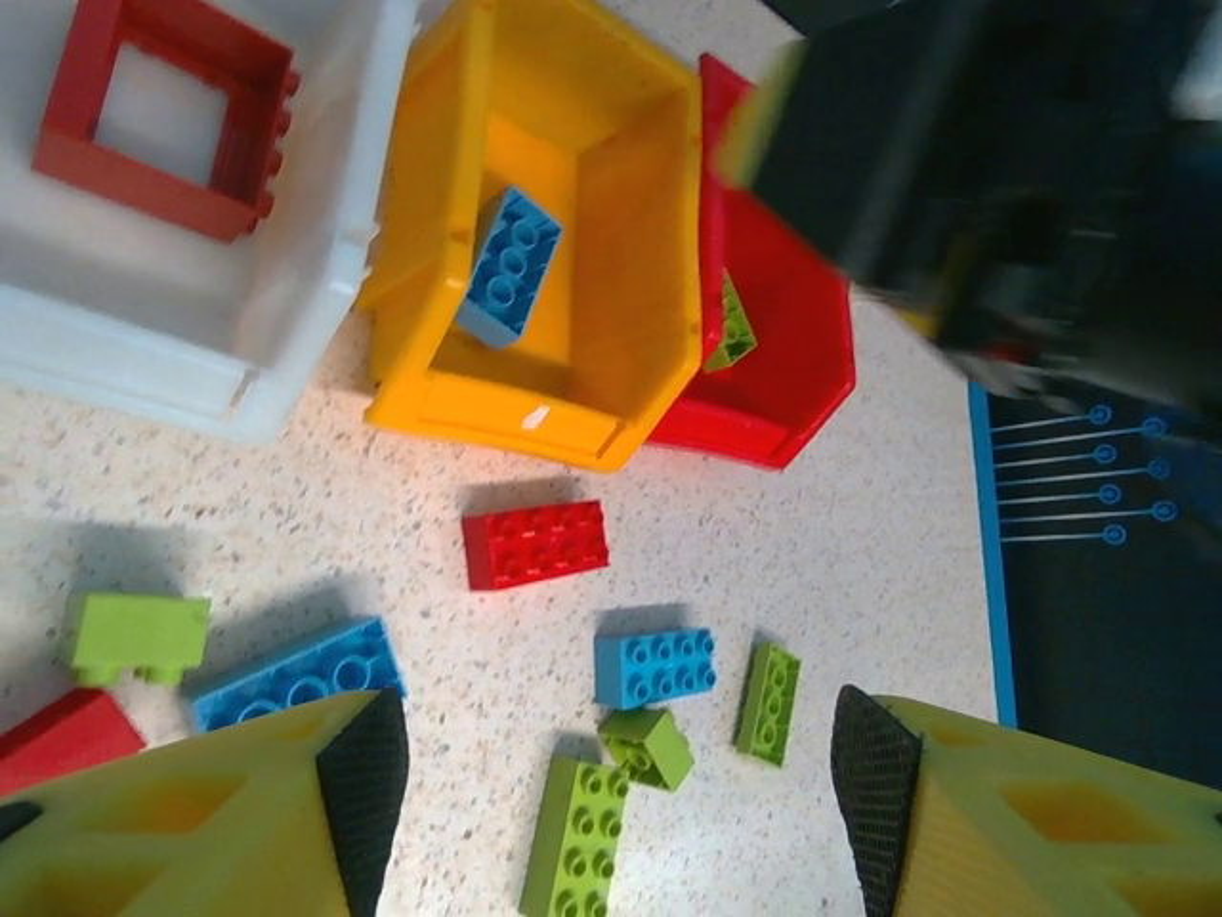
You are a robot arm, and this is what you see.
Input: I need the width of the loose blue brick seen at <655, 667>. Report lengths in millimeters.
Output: The loose blue brick seen at <655, 667>: about 33 mm.
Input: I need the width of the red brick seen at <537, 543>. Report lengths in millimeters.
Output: The red brick seen at <537, 543>: about 32 mm.
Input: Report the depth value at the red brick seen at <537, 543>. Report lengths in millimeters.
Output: Somewhere near 315 mm.
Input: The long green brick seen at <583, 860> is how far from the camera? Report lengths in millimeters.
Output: Maybe 307 mm.
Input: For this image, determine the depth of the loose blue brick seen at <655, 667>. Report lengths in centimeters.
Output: The camera is 35.3 cm from the loose blue brick seen at <655, 667>.
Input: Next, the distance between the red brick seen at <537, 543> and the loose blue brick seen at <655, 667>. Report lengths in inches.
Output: roughly 3.6 in
